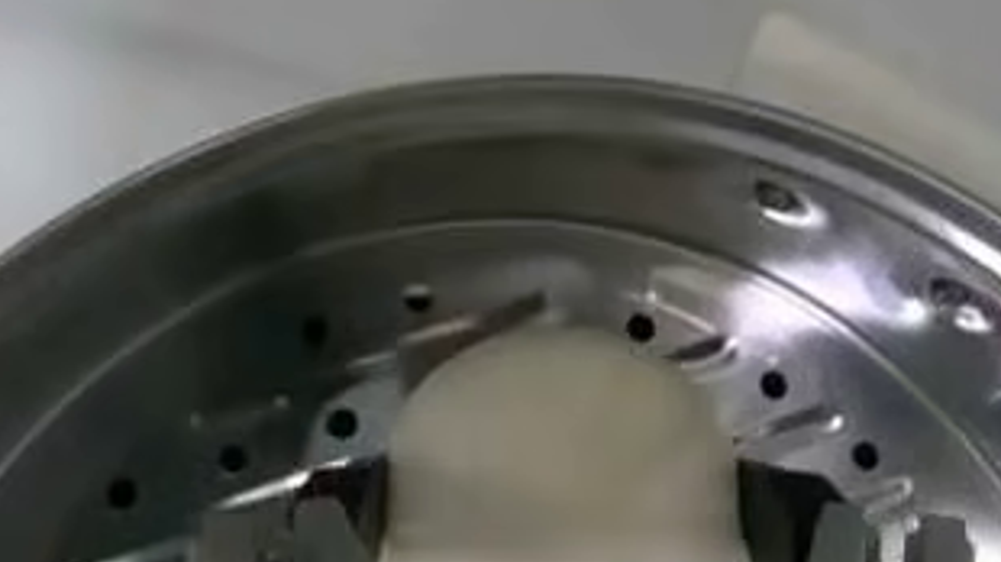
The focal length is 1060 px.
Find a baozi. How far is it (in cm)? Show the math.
Pixel: (560, 450)
Edges: (389, 452), (734, 452)
Apparent size = 734 - 389 = 345 px
True size ~ 7.7 cm
Depth = focal length * true size / apparent size = 1060 * 7.7 / 345 = 23.7 cm
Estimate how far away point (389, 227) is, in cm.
24.2
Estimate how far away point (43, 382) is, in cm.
20.3
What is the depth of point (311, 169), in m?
0.190
